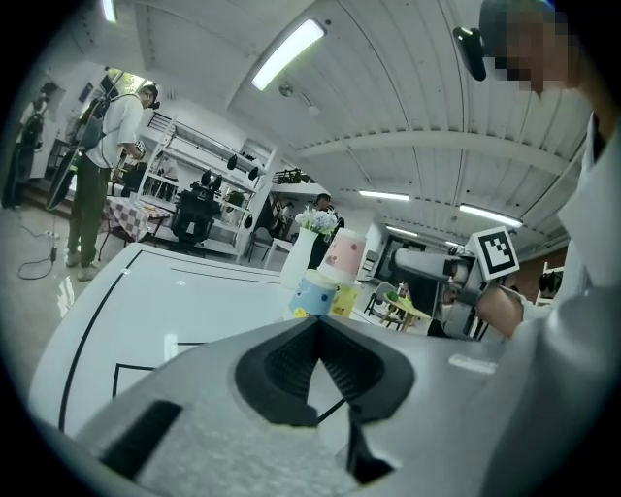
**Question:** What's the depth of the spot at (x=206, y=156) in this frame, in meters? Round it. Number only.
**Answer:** 4.9

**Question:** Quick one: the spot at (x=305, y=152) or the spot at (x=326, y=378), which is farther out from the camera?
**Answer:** spot at (x=305, y=152)

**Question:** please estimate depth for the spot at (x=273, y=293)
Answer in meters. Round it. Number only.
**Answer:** 0.5

